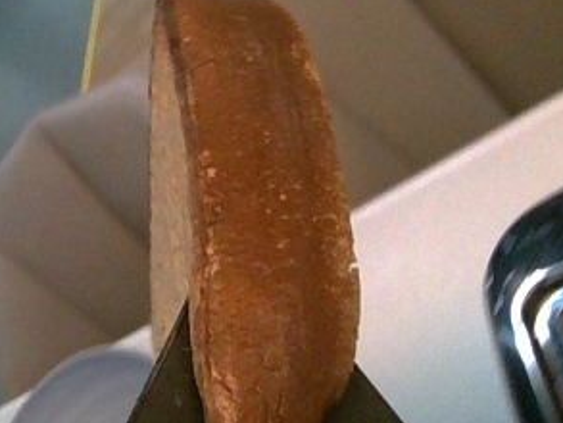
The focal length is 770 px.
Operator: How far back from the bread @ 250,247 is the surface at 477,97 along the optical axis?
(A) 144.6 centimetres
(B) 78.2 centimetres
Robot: (B) 78.2 centimetres
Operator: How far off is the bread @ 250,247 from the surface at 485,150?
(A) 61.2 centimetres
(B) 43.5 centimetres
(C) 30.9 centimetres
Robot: (A) 61.2 centimetres
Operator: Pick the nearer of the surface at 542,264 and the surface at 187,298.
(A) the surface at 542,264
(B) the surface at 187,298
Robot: (B) the surface at 187,298
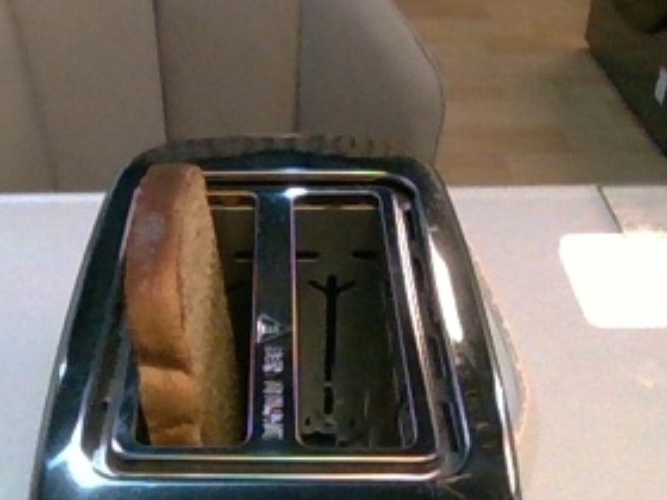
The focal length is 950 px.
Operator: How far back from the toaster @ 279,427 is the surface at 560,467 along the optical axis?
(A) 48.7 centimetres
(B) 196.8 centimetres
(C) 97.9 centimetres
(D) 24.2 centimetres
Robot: (D) 24.2 centimetres
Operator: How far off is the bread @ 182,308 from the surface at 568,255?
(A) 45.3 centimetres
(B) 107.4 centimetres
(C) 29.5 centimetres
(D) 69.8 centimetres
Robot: (A) 45.3 centimetres
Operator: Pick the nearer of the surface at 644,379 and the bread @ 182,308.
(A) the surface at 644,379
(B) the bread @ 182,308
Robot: (B) the bread @ 182,308
